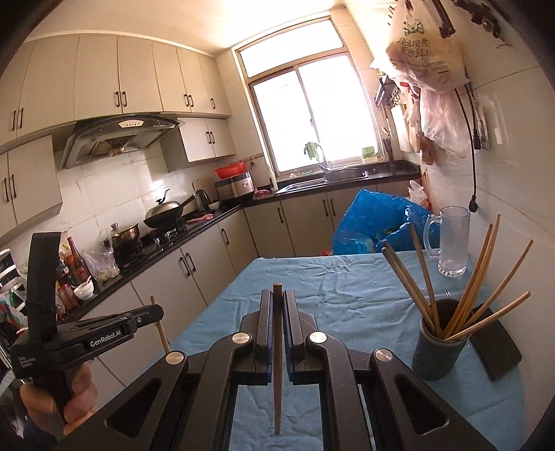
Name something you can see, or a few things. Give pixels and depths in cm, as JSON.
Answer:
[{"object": "holder", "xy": [438, 341], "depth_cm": 17.2}]

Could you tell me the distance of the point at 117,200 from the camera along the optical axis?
1261mm

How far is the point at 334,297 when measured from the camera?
0.459 m

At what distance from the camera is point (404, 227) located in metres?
0.579

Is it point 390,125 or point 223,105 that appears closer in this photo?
point 390,125

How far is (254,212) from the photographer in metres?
1.781

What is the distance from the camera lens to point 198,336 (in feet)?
1.440

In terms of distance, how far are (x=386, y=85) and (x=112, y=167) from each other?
6.572 feet

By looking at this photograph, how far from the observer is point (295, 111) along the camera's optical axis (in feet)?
6.139

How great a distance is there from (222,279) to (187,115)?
1.407m

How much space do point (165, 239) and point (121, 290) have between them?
0.489 m

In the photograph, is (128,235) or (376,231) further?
(128,235)

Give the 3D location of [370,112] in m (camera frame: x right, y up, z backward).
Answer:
(0.888, 1.167, -1.551)

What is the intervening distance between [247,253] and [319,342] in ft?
5.766

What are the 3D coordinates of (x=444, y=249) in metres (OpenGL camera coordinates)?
(0.396, -0.021, -0.376)

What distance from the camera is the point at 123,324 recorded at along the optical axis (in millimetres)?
124

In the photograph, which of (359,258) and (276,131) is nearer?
(359,258)

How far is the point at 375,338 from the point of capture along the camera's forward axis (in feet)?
1.039
